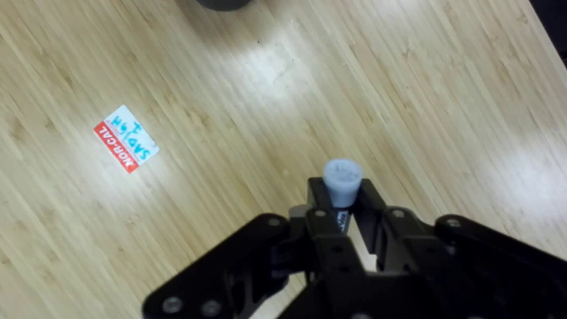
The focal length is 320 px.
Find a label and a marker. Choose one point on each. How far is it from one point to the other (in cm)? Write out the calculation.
Label: at (126, 138), depth ≈ 29.0 cm
Marker: at (342, 181), depth ≈ 15.7 cm
Difference in the image plane ≈ 17.1 cm
Depth difference = 29.0 - 15.7 = 13.3 cm
Total distance = sqrt(difference in the image plane^2 + depth difference^2) = sqrt(17.1^2 + 13.3^2) = 21.7 cm
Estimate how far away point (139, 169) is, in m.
0.293
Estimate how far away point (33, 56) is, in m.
0.285
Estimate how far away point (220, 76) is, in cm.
28.2
